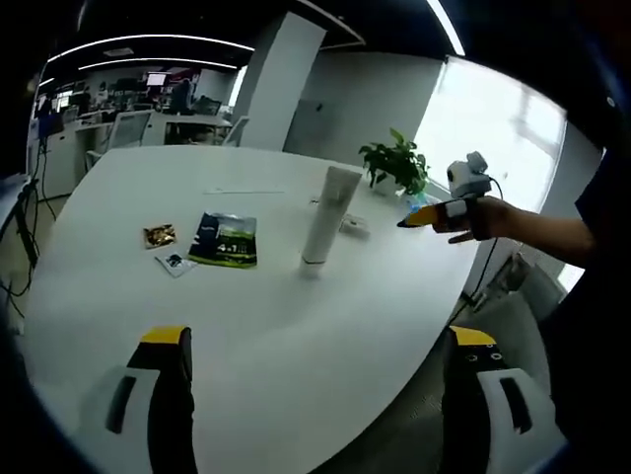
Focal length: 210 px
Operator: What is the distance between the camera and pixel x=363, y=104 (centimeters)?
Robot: 261.1 centimeters.
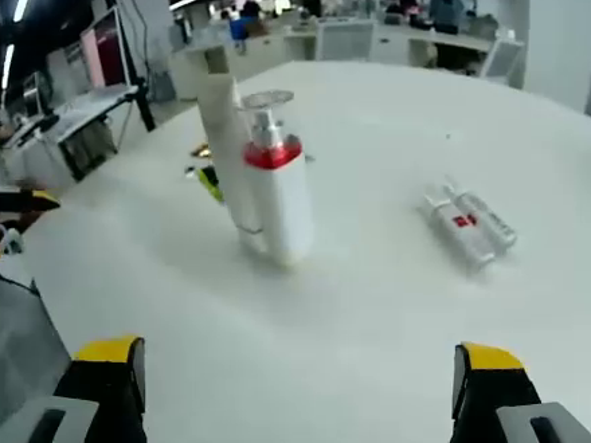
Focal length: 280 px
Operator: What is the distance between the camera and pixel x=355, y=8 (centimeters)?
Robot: 429.9 centimeters.
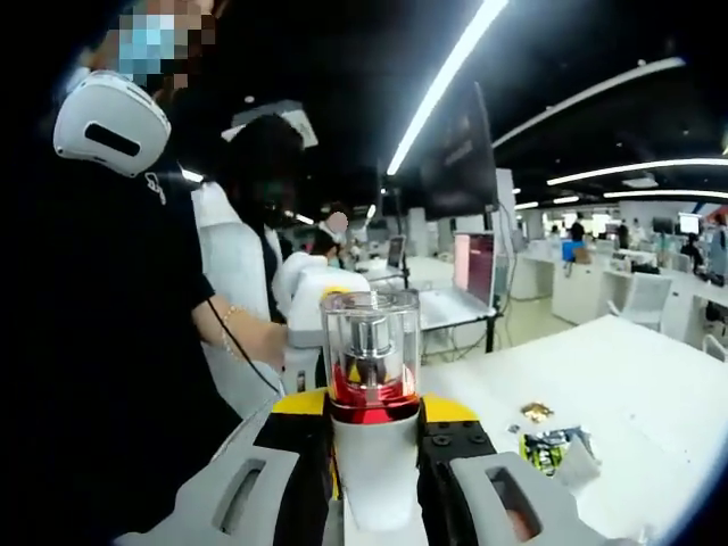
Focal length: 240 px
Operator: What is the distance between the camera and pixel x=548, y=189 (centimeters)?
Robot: 433.3 centimeters.
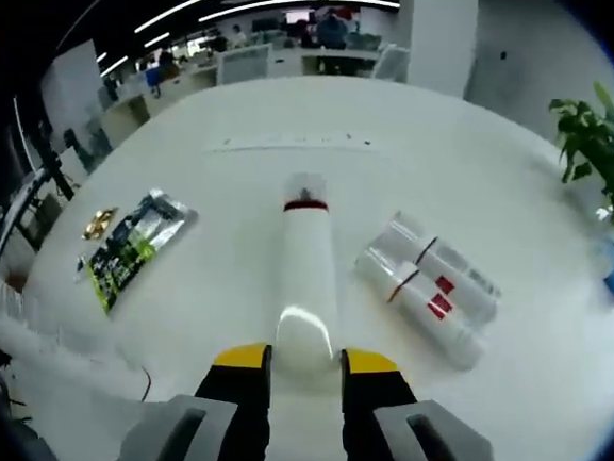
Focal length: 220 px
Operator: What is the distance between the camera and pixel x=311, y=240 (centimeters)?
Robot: 15.9 centimeters.
